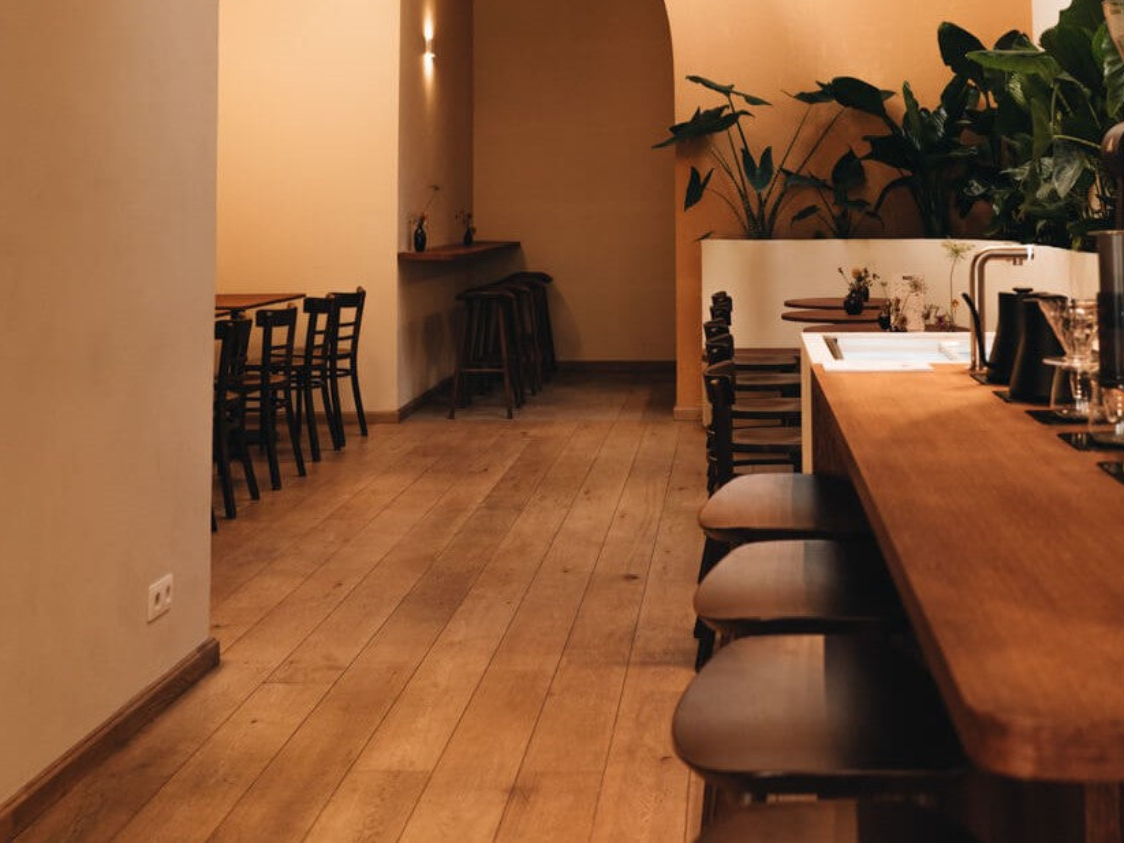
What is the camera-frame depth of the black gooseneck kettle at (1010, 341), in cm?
234.6
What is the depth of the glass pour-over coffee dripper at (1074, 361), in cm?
196.4
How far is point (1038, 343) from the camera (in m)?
2.166
